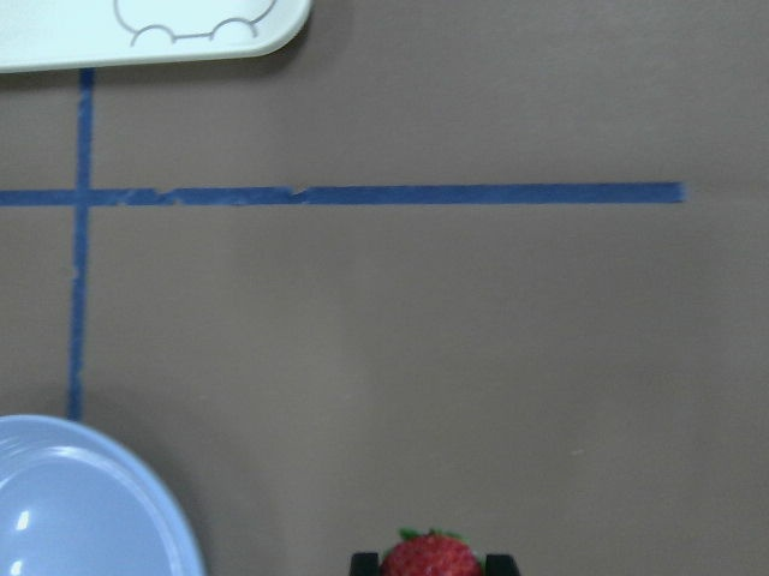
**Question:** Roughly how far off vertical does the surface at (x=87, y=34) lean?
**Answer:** 87°

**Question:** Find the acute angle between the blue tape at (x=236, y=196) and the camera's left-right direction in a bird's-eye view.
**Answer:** 2°

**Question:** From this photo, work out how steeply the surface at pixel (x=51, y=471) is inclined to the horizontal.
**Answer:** 4°

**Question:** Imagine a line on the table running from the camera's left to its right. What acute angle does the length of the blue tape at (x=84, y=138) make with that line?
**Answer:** 89°

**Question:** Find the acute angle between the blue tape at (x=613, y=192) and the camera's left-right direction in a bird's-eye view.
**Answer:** 2°

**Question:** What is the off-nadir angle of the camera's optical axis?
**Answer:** 12°

